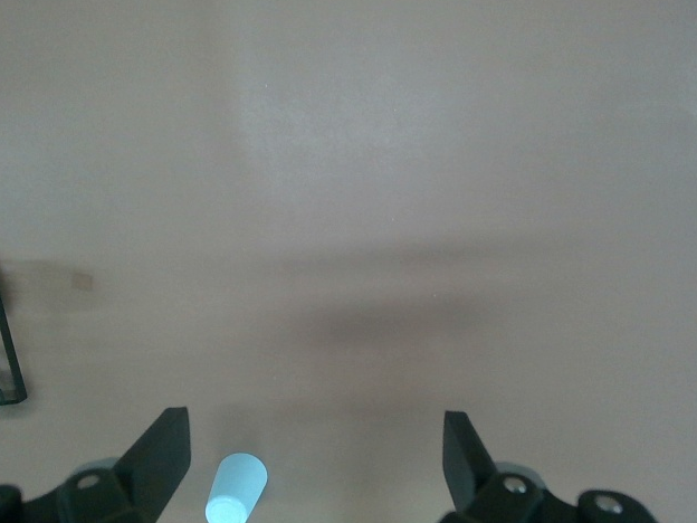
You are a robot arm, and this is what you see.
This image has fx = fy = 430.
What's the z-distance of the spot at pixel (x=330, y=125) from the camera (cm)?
Estimated at 55.5 cm.
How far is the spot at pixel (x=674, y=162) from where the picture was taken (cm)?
Approximately 54.9 cm.
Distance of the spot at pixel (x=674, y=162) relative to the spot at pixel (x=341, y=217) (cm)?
Just about 43.4 cm.
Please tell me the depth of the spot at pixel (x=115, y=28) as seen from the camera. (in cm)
Maybe 54.3 cm.
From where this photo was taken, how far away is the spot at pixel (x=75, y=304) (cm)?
61.3 cm, roughly.
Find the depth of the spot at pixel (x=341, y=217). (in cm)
The depth is 57.6 cm.
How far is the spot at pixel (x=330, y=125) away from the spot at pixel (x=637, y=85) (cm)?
It comes to 38.7 cm.
